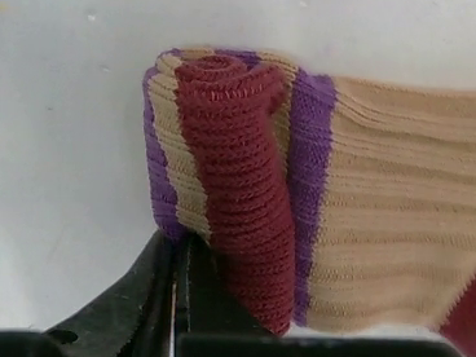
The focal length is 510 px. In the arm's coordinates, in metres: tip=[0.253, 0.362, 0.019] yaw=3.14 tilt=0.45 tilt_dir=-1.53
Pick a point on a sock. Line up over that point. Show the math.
Sock: at (446, 207)
Spot straight below the gripper: (180, 226)
Gap right in the image ≈ 0.078 m
Gap up in the image ≈ 0.010 m
Image right, in the arm's axes = (cos(yaw), sin(yaw)) = (cos(3.14), sin(3.14)) = (-1.000, 0.002)
Image up, in the arm's axes = (-sin(yaw), cos(yaw)) = (-0.002, -1.000)
Move = gap right × image right + gap up × image up = 0.078 × (-1.000, 0.002) + 0.010 × (-0.002, -1.000) = (-0.078, -0.010) m
Target = tip + move = (0.253, 0.362) + (-0.078, -0.010) = (0.175, 0.352) m
Length of the move = √((-0.078)² + (-0.010)²) = 0.079 m
Already lined up (within 0.02 m)? 0.079 ≥ 0.02, so no
